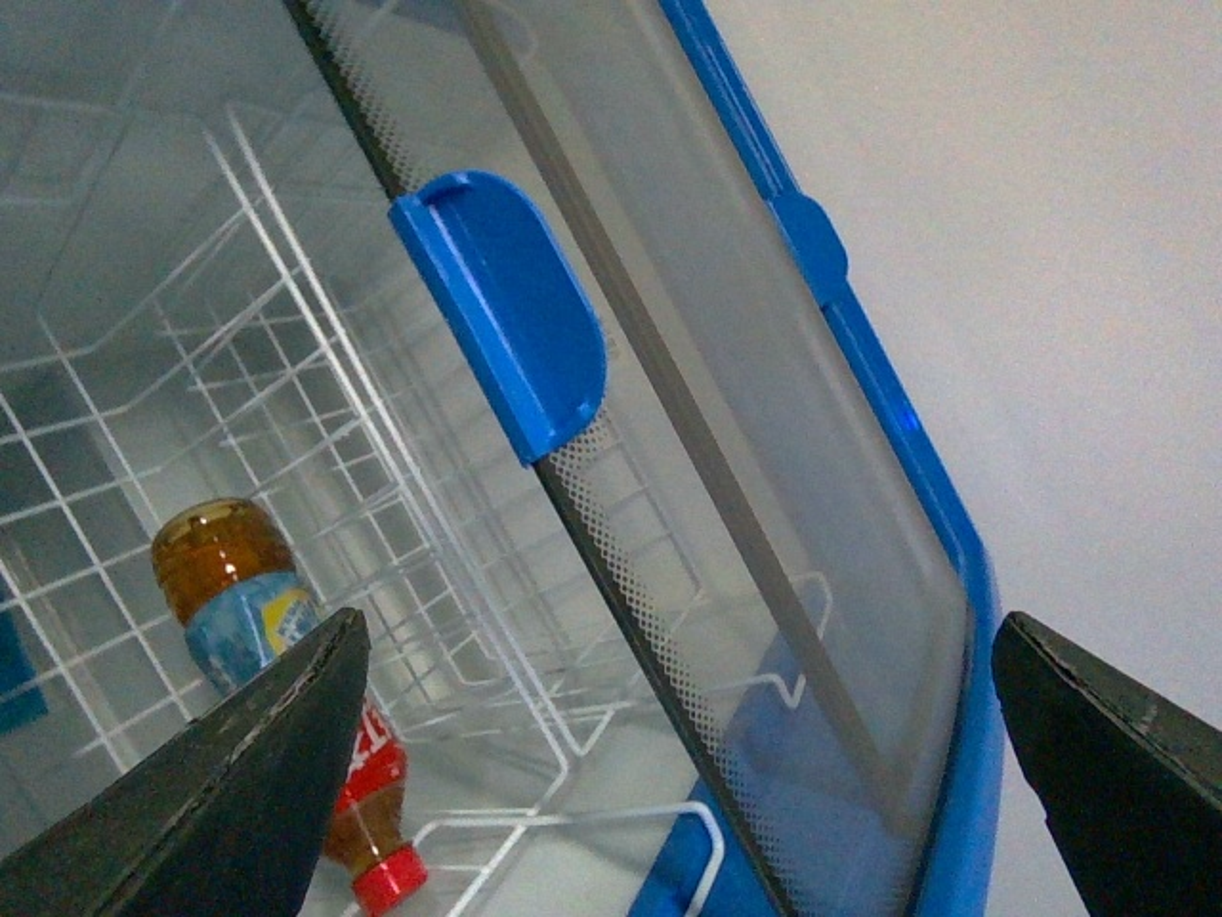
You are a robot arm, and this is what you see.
The overall length of the blue handle seen at (506, 316) works out to 76 millimetres.
For the blue handle seen at (506, 316), the width is 36 millimetres.
The camera sees the drink seen at (237, 623) at a depth of 365 millimetres.
As the crow flies, the blue handle seen at (506, 316) to the drink seen at (237, 623) is 251 millimetres.
